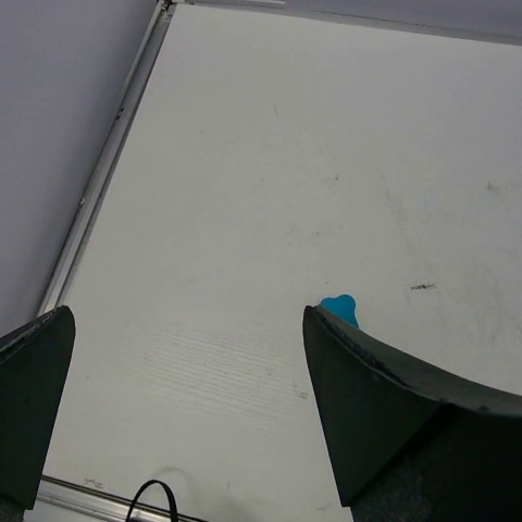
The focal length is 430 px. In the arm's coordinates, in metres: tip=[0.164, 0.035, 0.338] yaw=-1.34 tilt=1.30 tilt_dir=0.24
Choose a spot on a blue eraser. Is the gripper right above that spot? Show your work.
Blue eraser: pixel (343, 305)
Going straight down, the gripper lands at: (216, 407)
Offset right in the image ≈ 0.137 m
Offset up in the image ≈ 0.103 m
Image right, in the arm's axes = (cos(yaw), sin(yaw)) = (cos(-1.34), sin(-1.34)) = (0.229, -0.973)
Image up, in the arm's axes = (-sin(yaw), cos(yaw)) = (0.973, 0.229)
Move = offset right × image right + offset up × image up = 0.137 × (0.229, -0.973) + 0.103 × (0.973, 0.229) = (0.132, -0.110) m
Goal = tip + move = (0.164, 0.035) + (0.132, -0.110) = (0.296, -0.075) m
Length of the move = √(0.132² + (-0.110)²) = 0.172 m
Lined up (within 0.02 m)? 0.172 ≥ 0.02, so no
